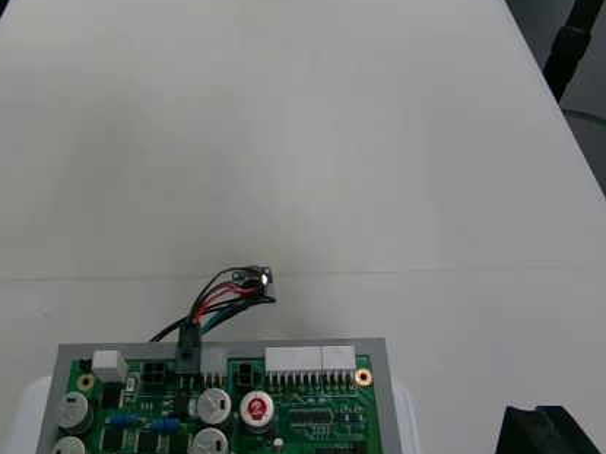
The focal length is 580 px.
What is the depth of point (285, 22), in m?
0.790
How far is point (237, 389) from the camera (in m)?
0.309
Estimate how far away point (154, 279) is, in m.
0.536
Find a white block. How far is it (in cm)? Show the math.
Position in the image: (104, 365)
Edges: (92, 366), (127, 366)
Apparent span = 127 - 92 = 35 px
Real span: about 2.0 cm
Depth = focal length * real span / apparent span = 580 * 2.0 / 35 = 33.1 cm
